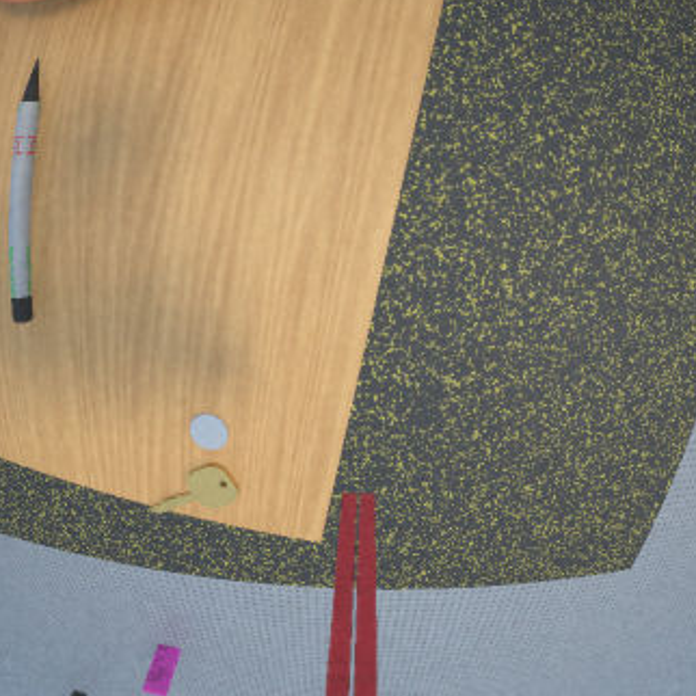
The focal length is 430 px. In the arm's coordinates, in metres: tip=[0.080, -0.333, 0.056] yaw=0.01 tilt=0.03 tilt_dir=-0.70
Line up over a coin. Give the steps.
Coin: pixel (208, 431)
Spot straight below the gripper: (356, 387)
Gap right in the image ≈ -0.064 m
Gap up in the image ≈ -0.020 m
Image right, in the arm's axes = (cos(yaw), sin(yaw)) = (cos(0.01), sin(0.01)) = (1.000, 0.010)
Image up, in the arm's axes = (-sin(yaw), cos(yaw)) = (-0.010, 1.000)
Move = gap right * image right + gap up * image up = -0.064 * (1.000, 0.010) + (-0.020) * (-0.010, 1.000) = (-0.064, -0.021) m
Goal = tip + move = (0.080, -0.333) + (-0.064, -0.021) = (0.016, -0.354) m
Distance to move = sqrt((-0.064)^2 + (-0.021)^2) = 0.067 m
Lined up already (within 0.02 m)? 0.067 >= 0.02, so no
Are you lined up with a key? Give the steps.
Key: pixel (204, 489)
Spot straight below the gripper: (356, 387)
Gap right in the image ≈ -0.071 m
Gap up in the image ≈ -0.051 m
Image right, in the arm's axes = (cos(yaw), sin(yaw)) = (cos(0.01), sin(0.01)) = (1.000, 0.010)
Image up, in the arm's axes = (-sin(yaw), cos(yaw)) = (-0.010, 1.000)
Move = gap right * image right + gap up * image up = -0.071 * (1.000, 0.010) + (-0.051) * (-0.010, 1.000) = (-0.070, -0.052) m
Goal = tip + move = (0.080, -0.333) + (-0.070, -0.052) = (0.010, -0.385) m
Distance to move = sqrt((-0.070)^2 + (-0.052)^2) = 0.087 m
Lined up (within 0.02 m)? 0.087 >= 0.02, so no
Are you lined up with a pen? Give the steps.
Pen: pixel (22, 199)
Spot straight below the gripper: (356, 387)
Gap right in the image ≈ -0.143 m
Gap up in the image ≈ 0.087 m
Image right, in the arm's axes = (cos(yaw), sin(yaw)) = (cos(0.01), sin(0.01)) = (1.000, 0.010)
Image up, in the arm's axes = (-sin(yaw), cos(yaw)) = (-0.010, 1.000)
Move = gap right * image right + gap up * image up = -0.143 * (1.000, 0.010) + 0.087 * (-0.010, 1.000) = (-0.144, 0.086) m
Goal = tip + move = (0.080, -0.333) + (-0.144, 0.086) = (-0.064, -0.247) m
Distance to move = sqrt((-0.144)^2 + 0.086^2) = 0.168 m
Lined up (within 0.02 m)? 0.168 >= 0.02, so no
